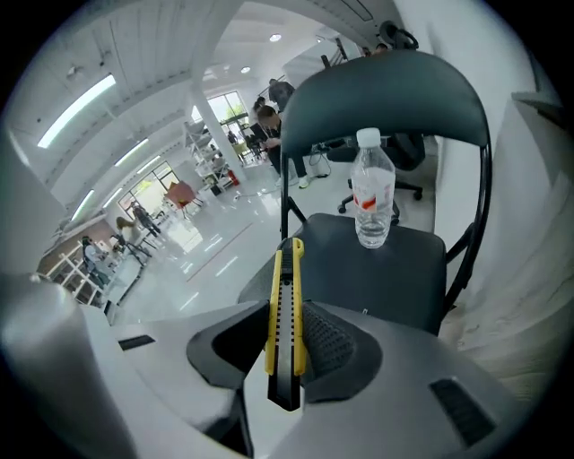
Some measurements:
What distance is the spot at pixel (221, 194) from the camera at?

2958mm.

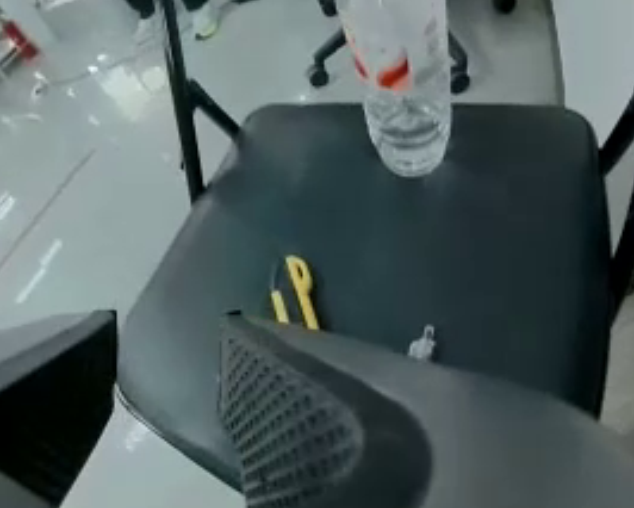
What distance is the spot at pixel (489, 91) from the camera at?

848mm.

